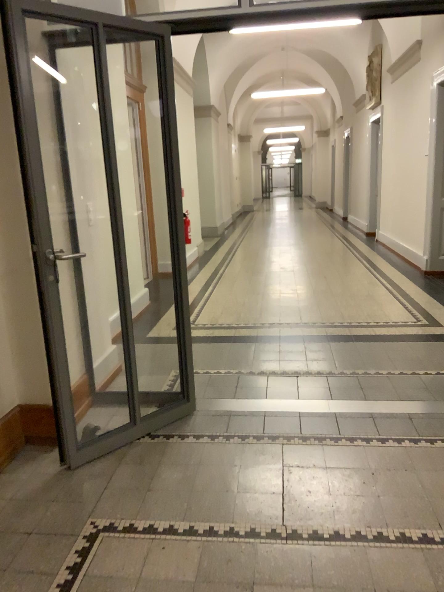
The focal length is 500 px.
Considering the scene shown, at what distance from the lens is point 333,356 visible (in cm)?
375

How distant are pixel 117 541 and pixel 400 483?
121 centimetres

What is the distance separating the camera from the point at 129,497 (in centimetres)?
216

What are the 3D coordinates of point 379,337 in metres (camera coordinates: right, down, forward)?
(1.31, 0.40, 4.11)

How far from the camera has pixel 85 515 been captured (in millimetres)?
2057

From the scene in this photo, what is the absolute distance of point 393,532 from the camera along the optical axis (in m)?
1.87

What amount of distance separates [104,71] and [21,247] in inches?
40.7

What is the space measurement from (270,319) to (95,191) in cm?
215

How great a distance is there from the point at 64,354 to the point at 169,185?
104 centimetres

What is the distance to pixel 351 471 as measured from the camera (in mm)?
2271

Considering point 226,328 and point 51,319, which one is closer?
point 51,319

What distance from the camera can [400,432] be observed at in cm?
260

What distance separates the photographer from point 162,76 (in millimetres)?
2555

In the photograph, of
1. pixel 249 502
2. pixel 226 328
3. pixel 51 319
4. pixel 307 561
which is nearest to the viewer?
pixel 307 561

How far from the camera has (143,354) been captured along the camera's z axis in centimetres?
393

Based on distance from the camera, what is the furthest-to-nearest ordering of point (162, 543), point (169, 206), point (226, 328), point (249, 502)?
point (226, 328) → point (169, 206) → point (249, 502) → point (162, 543)

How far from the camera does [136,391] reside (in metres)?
3.06

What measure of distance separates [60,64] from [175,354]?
6.87 feet

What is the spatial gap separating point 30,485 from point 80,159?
191 centimetres

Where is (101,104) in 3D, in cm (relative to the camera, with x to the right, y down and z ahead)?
(-63, -99, 264)

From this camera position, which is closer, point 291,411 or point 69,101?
point 291,411

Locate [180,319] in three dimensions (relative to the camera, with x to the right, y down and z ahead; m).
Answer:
(-0.23, 0.17, 2.85)

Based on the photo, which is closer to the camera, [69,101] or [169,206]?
[169,206]
